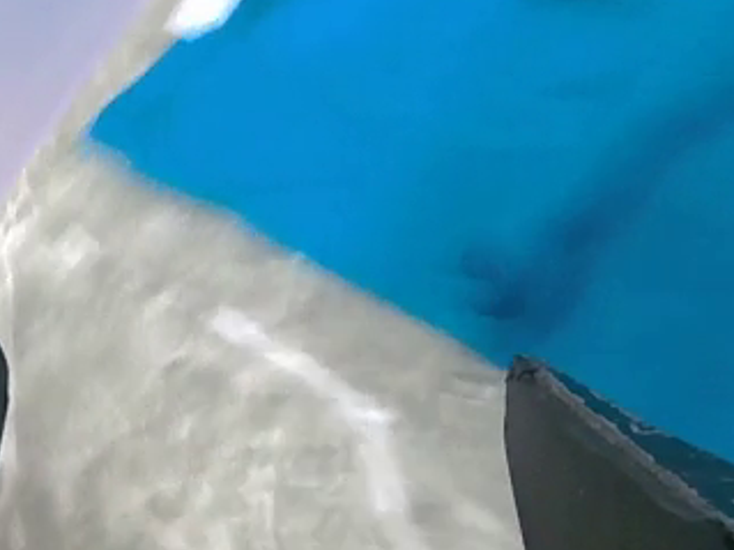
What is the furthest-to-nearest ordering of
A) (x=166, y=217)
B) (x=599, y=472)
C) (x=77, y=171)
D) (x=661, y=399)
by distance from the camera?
1. (x=77, y=171)
2. (x=166, y=217)
3. (x=661, y=399)
4. (x=599, y=472)

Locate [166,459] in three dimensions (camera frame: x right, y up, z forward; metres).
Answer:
(-0.088, -0.081, 0.391)

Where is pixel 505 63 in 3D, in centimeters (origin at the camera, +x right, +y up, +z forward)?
(5.7, 8.8, 37.8)

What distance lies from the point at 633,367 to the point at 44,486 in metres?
0.270

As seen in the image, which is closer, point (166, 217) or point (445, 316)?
point (445, 316)

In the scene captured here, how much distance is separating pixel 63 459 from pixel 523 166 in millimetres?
248

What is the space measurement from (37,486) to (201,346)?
0.107 metres

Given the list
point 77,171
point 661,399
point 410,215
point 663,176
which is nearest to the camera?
point 661,399

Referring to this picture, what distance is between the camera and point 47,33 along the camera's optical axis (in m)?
0.472

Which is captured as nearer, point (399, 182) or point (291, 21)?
point (399, 182)

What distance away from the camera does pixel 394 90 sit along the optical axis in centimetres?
39.8

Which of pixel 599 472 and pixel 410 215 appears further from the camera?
pixel 410 215

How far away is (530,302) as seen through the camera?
340mm

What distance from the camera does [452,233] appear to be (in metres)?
0.363

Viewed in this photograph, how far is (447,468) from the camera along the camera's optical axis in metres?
0.339

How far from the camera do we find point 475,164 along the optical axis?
0.368 m

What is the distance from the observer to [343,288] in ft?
1.257

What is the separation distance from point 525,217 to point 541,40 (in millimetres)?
79

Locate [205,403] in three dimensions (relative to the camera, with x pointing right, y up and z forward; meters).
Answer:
(-0.071, -0.057, 0.393)

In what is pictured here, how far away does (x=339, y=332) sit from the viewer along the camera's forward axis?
37.7cm

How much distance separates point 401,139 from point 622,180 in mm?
95

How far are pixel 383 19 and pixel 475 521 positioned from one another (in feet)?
0.737

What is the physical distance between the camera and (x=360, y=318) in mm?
375
